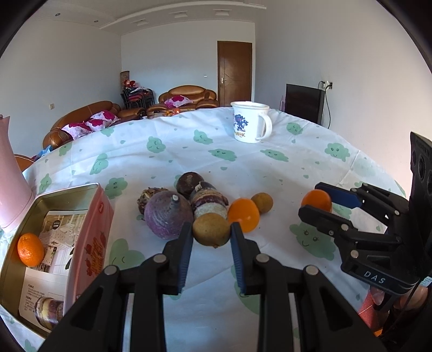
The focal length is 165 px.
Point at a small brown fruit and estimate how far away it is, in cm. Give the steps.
Position in the image: (261, 202)
Edges: (258, 192), (269, 211)
Span in pixels = √((269 - 258)² + (211 - 192)²) = 22 px
Physical span ≈ 2.7 cm
Depth = focal length · physical span / span in pixels = 165 · 2.7 / 22 = 20.3 cm
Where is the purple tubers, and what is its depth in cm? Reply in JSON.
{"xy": [167, 214], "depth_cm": 14.8}
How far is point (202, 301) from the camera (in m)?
0.116
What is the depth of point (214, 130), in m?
0.440
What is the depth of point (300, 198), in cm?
22.4
